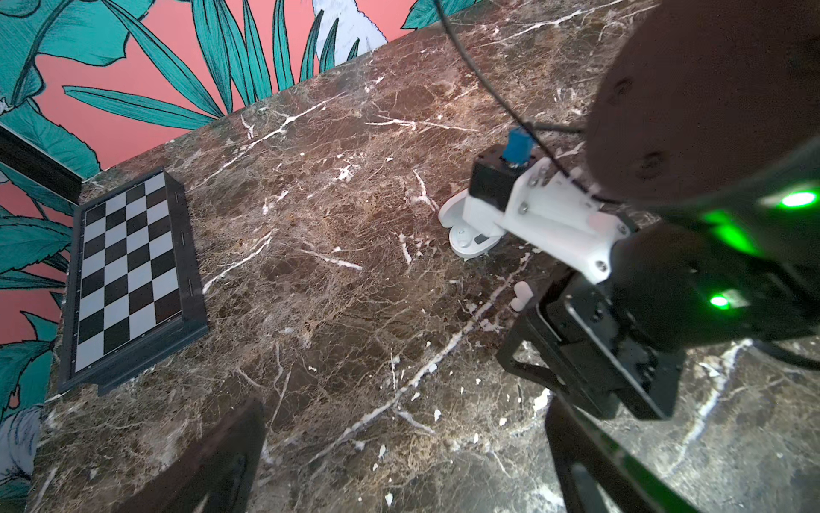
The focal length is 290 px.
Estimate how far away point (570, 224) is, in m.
0.16
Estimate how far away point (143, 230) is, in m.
0.36
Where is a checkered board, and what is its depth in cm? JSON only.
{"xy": [129, 298], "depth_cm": 31.4}
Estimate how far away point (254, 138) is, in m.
0.47
